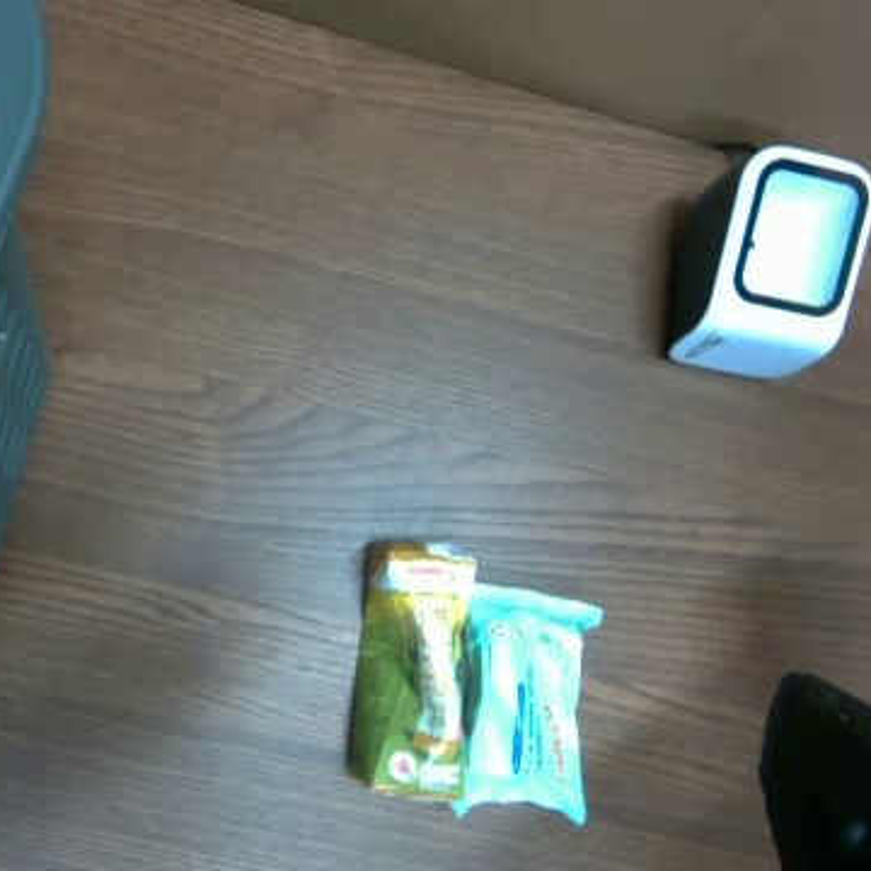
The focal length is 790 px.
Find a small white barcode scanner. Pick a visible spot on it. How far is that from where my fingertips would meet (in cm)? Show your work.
Where the fingertips would meet: at (330, 715), depth ≈ 9.5 cm
Small white barcode scanner: at (775, 240), depth ≈ 46.3 cm
Ahead = object depth - fingertip depth = 46.3 - 9.5 = 36.8 cm
Right of the fingertips ≈ 26.0 cm
Down from the fingertips ≈ -15.1 cm
Straight-line distance = √(ahead² + right² + down²) = √(36.8² + 26.0² + (-15.1)²) = 47.5 cm
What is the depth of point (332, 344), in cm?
48.8
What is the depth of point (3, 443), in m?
0.358
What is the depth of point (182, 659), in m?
0.444
